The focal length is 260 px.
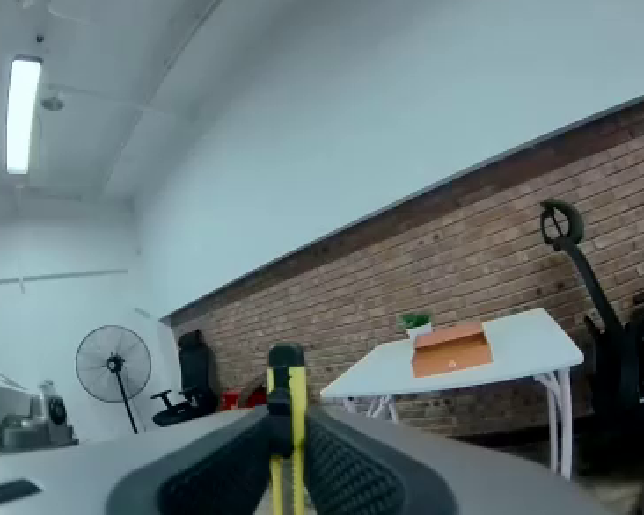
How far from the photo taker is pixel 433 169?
4.077 ft

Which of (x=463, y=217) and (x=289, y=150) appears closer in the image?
(x=463, y=217)

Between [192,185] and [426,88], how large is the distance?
204.0cm

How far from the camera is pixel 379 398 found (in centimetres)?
124.2

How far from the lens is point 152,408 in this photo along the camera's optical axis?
237.2 cm

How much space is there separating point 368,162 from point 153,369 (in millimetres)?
3104

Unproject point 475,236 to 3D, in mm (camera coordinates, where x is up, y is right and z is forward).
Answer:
(113, 772, 1268)

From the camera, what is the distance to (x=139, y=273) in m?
2.891

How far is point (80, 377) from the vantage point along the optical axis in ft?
6.218

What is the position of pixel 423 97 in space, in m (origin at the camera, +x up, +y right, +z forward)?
(0.815, 0.527, 1.243)

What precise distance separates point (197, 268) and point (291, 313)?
104.8 centimetres

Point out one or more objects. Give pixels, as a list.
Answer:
- utility knife [289, 473]

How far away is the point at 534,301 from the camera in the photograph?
44.08 inches

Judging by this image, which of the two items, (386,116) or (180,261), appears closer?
(386,116)

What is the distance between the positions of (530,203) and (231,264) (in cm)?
195.4

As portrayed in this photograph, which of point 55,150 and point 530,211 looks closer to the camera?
point 530,211

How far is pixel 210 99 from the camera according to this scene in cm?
212.0

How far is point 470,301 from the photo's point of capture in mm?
1281
